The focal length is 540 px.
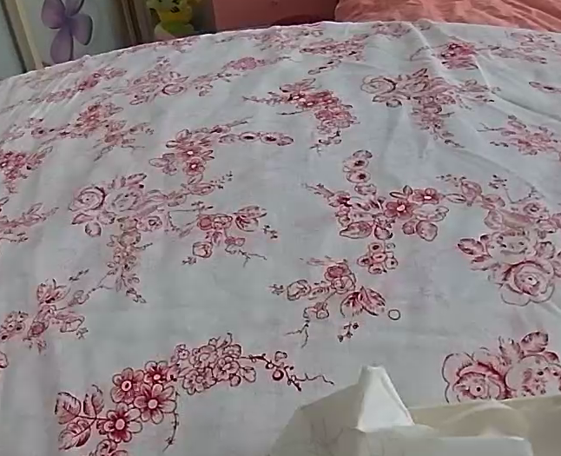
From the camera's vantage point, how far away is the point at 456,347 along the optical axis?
139 mm

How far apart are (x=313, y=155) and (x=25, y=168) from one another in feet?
0.497

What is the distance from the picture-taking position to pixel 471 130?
0.226m

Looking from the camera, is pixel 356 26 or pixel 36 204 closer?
pixel 36 204

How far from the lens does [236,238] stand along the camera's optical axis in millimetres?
187

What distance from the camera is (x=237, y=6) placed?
1.792 metres

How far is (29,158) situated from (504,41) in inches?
11.46

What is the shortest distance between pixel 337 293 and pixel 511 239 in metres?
0.064

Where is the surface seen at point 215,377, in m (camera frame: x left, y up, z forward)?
(0.018, -0.040, 0.142)

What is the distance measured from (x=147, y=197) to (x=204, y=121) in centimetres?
6.2

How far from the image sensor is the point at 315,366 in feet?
0.462

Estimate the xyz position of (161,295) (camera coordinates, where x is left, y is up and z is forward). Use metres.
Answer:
(0.038, -0.021, 0.170)

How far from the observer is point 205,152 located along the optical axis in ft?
0.772

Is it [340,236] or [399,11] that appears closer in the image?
[340,236]

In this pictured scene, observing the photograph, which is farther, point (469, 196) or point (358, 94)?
point (358, 94)

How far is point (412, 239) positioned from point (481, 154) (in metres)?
0.063

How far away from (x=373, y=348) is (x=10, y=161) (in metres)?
0.229

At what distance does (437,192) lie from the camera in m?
0.194

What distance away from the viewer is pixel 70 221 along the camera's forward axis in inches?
8.34

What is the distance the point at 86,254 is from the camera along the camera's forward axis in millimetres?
193

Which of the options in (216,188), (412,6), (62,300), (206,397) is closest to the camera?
(206,397)

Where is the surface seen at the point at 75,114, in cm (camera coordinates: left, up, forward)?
(12.1, 7.2, 29.9)

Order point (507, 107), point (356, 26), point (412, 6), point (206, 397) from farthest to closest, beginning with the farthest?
point (412, 6) > point (356, 26) > point (507, 107) > point (206, 397)
